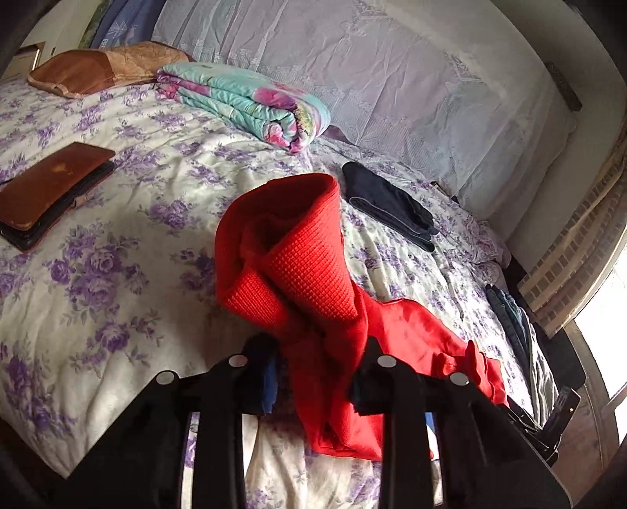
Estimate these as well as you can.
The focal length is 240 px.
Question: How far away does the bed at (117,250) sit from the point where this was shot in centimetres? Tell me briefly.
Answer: The bed at (117,250) lies at roughly 12.9cm from the camera.

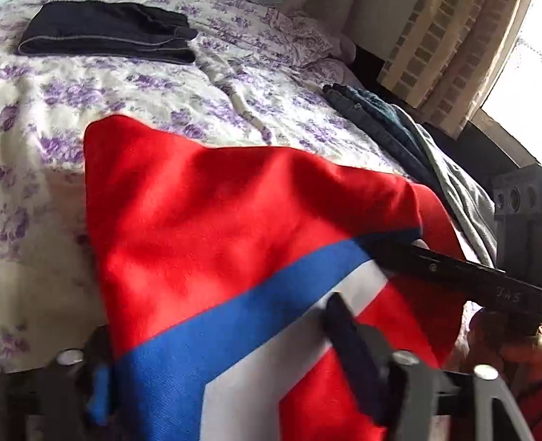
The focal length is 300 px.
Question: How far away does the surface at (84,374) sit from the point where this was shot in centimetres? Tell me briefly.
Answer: The surface at (84,374) lies at roughly 6.4cm from the camera.

